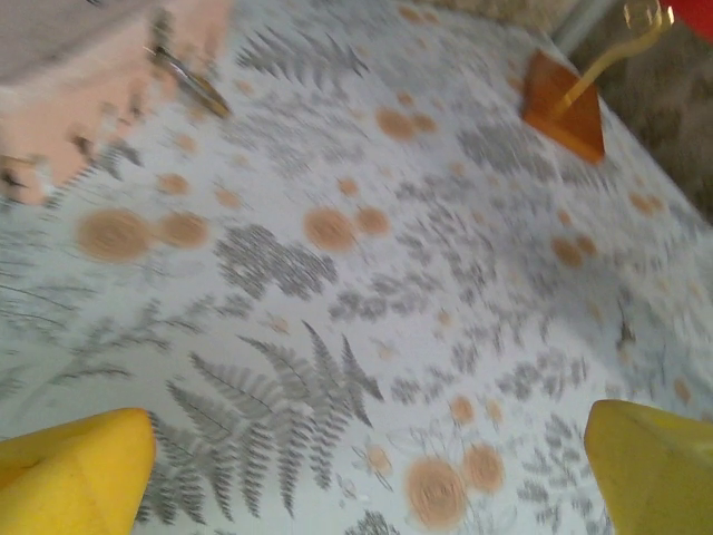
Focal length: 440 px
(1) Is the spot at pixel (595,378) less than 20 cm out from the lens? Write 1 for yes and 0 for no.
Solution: 0
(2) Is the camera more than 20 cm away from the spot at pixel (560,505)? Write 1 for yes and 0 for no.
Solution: 1
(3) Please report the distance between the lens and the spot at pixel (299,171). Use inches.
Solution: approx. 14.1 in
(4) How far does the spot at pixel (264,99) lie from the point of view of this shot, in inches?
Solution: approx. 15.4 in
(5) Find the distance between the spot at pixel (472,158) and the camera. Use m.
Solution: approx. 0.472 m
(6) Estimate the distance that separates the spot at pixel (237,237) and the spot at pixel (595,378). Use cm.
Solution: approx. 31.2 cm
